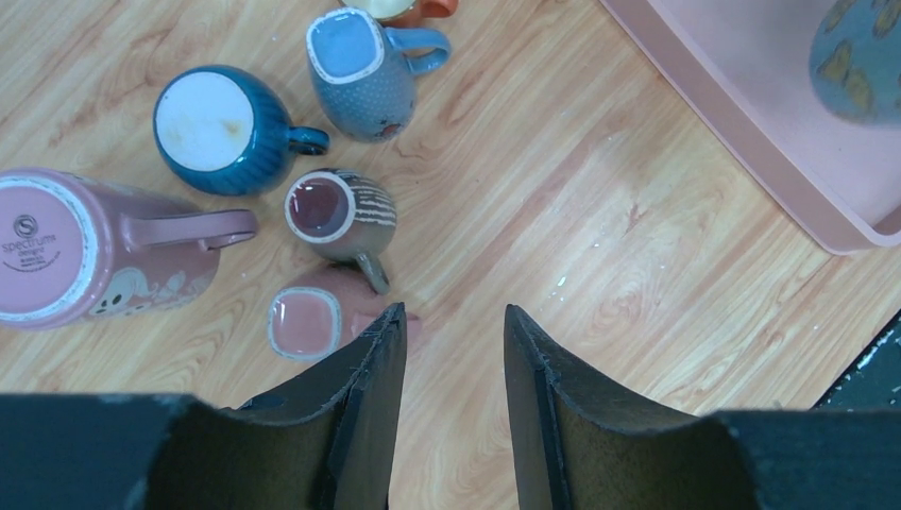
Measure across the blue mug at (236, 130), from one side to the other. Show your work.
Physical size ≈ 8.0 cm
Edges: (192, 185), (270, 89)
Size in pixels = sqrt((270 - 192)^2 + (185 - 89)^2) = 124 px
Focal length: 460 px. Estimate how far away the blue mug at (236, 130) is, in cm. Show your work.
Depth = focal length * physical size / size in pixels = 460 * 8.0 / 124 = 29.7 cm
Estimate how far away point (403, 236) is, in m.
0.352
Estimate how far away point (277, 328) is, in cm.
26.2
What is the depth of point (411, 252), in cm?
35.1
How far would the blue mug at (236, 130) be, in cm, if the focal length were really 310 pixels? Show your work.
Depth = focal length * physical size / size in pixels = 310 * 8.0 / 124 = 20.0 cm
